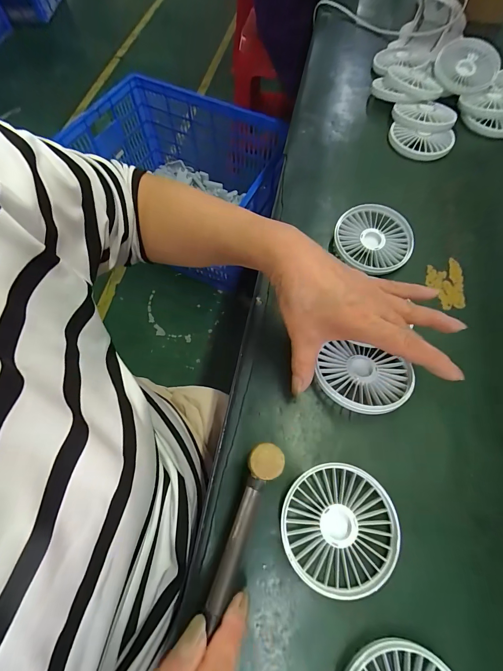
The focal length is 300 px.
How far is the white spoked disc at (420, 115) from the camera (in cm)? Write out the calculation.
Edges: (392, 117), (457, 117)
Physical span ≈ 9.7 cm
Apparent span = 457 - 392 = 65 px
Depth = focal length · physical span / apparent span = 300 · 9.7 / 65 = 44.8 cm
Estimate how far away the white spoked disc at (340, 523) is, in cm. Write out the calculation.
Edges: (340, 462), (340, 600)
Physical span ≈ 10.8 cm
Apparent span = 600 - 462 = 138 px
Depth = focal length · physical span / apparent span = 300 · 10.8 / 138 = 23.5 cm
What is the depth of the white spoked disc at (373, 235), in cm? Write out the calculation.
Edges: (333, 239), (414, 239)
Physical span ≈ 9.8 cm
Apparent span = 414 - 333 = 81 px
Depth = focal length · physical span / apparent span = 300 · 9.8 / 81 = 36.3 cm
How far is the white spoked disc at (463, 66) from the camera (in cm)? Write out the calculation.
Edges: (433, 66), (500, 66)
Physical span ≈ 10.7 cm
Apparent span = 500 - 433 = 67 px
Depth = focal length · physical span / apparent span = 300 · 10.7 / 67 = 47.9 cm
